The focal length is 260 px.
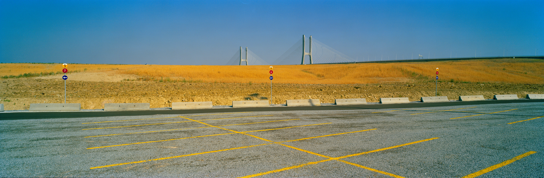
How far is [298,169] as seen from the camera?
5219 millimetres

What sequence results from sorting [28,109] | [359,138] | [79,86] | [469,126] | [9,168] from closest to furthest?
1. [9,168]
2. [359,138]
3. [469,126]
4. [28,109]
5. [79,86]

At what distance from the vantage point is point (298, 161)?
5715 mm

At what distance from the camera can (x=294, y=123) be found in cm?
1126

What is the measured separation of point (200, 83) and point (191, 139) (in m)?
25.4

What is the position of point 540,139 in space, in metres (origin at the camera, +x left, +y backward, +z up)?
(-8.19, -8.07, -1.52)

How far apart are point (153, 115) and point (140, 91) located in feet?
40.1

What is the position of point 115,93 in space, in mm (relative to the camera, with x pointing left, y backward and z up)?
(13852, -23484, -362)

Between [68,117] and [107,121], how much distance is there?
323 cm

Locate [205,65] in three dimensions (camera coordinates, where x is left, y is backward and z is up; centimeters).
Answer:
(1777, -7050, 623)

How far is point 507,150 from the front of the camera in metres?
6.68

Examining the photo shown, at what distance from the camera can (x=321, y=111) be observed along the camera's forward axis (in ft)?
53.2

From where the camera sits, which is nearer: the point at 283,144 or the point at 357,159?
the point at 357,159

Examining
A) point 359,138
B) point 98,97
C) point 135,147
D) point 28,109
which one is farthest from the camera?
point 98,97

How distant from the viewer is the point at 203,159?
5812 millimetres

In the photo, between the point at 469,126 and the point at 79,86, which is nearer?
the point at 469,126

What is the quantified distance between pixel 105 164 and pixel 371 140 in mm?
6842

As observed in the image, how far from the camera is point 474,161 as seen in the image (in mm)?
5707

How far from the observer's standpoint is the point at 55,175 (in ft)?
15.6

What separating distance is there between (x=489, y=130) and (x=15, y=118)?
19883 mm

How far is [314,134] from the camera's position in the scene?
348 inches

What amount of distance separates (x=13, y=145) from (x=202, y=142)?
4884 mm
